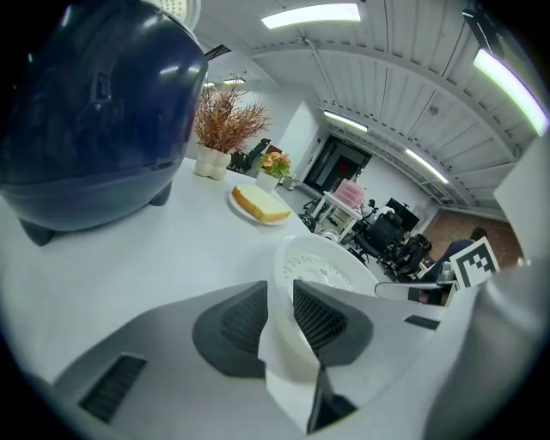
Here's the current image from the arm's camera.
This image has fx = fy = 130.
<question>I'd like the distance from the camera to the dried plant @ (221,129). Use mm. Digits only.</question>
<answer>259</answer>
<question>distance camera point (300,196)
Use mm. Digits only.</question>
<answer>4223</answer>
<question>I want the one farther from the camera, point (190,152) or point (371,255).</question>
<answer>point (190,152)</answer>
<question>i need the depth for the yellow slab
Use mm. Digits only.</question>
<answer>266</answer>
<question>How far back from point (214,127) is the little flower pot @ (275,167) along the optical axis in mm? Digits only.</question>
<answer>125</answer>
